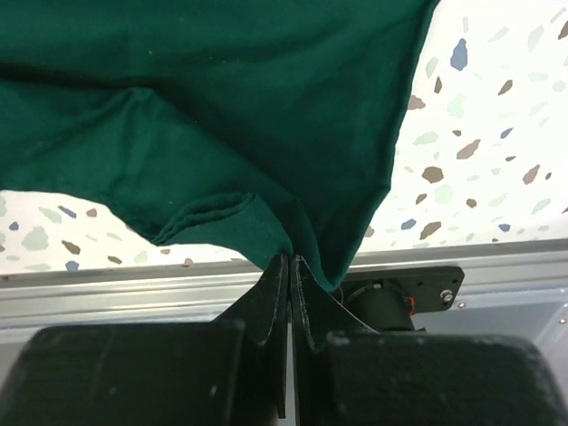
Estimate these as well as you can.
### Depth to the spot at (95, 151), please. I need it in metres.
0.229 metres

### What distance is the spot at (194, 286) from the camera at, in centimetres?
37.8 centimetres

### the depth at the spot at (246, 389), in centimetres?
4.4 centimetres

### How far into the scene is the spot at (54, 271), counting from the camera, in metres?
0.353 metres

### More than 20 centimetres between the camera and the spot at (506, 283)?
yes

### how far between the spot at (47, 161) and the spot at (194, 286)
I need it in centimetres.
19.1 centimetres

